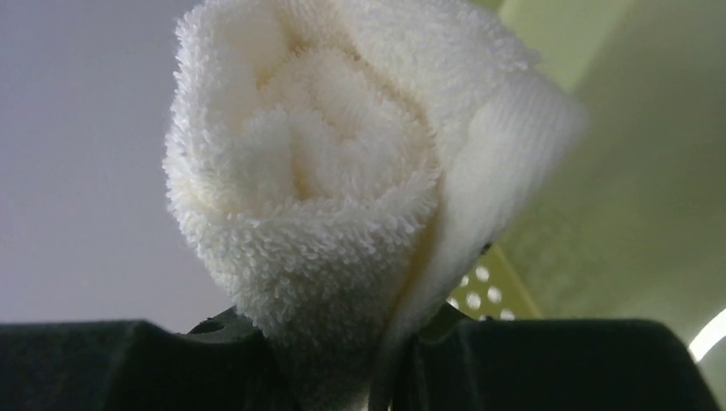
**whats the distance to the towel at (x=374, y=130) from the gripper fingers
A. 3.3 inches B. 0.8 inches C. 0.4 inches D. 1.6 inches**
A

